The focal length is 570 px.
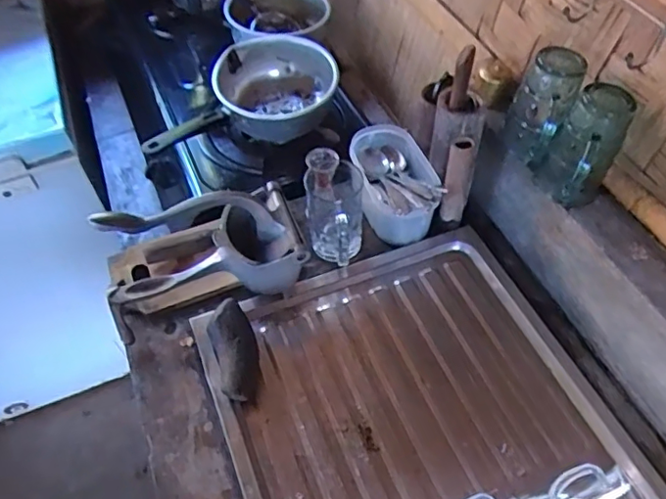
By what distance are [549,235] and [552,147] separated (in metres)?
0.111

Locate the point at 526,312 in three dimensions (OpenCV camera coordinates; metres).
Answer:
(0.249, 0.081, 0.727)

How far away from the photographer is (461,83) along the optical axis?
0.669 m

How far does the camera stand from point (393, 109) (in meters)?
1.092

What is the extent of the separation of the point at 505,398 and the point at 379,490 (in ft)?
0.603

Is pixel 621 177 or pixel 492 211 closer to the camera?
pixel 621 177

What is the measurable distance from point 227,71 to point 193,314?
1.529 feet

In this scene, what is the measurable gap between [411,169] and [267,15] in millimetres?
512

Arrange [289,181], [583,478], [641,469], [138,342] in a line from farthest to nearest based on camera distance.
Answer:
[289,181] → [138,342] → [641,469] → [583,478]

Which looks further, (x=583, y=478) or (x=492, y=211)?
(x=492, y=211)

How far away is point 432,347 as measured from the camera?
27.43 inches

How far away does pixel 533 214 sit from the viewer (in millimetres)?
717

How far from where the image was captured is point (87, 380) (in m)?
1.539

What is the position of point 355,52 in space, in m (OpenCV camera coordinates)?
(0.045, -0.404, 1.158)

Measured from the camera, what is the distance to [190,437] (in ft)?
2.039

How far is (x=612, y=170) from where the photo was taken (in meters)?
0.673

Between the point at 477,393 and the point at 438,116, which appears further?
the point at 438,116

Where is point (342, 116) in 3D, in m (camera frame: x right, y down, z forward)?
(0.016, -0.231, 0.985)

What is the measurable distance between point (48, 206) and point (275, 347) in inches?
25.10

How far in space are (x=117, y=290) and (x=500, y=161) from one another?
517mm

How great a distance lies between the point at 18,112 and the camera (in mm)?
1036

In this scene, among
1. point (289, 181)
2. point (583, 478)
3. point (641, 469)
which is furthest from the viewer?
point (289, 181)

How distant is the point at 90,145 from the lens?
1089 millimetres
